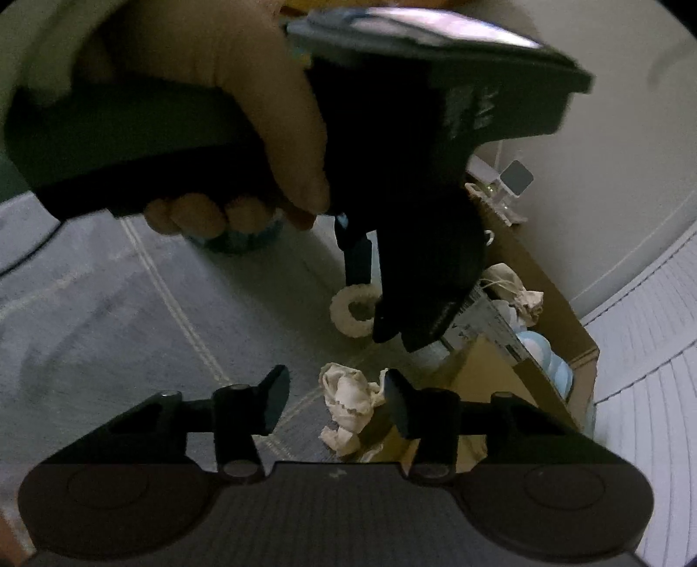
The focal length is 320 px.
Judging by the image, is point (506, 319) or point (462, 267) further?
point (506, 319)

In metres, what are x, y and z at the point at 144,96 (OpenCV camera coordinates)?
(-0.051, -0.053, 0.062)

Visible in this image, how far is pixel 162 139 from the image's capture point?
0.07 metres

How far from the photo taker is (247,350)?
0.640 ft

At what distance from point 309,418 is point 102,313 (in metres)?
0.14

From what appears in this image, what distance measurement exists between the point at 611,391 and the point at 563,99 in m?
0.52

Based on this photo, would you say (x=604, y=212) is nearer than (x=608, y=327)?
No

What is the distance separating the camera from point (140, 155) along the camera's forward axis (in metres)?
0.07

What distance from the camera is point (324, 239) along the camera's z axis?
11.21 inches

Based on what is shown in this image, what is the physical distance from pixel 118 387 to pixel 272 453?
3.71 inches

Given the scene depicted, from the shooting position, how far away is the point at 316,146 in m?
0.08

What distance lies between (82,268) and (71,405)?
0.306 ft

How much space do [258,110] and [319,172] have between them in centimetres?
2.7

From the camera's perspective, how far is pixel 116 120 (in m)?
0.06

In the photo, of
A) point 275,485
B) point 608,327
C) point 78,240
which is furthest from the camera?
point 608,327

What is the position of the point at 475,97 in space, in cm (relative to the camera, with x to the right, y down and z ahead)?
(3.6, -5.3, 6.9)

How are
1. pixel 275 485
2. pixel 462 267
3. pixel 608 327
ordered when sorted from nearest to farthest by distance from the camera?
pixel 275 485, pixel 462 267, pixel 608 327

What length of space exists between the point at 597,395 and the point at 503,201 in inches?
19.41

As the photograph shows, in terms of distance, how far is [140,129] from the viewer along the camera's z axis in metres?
0.07

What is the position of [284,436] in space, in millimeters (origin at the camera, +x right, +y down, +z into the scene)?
(-31, 78, 174)

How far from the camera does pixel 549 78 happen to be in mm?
64

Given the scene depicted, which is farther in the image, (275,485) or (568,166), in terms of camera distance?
(568,166)

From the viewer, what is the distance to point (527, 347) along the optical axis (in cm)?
23.2
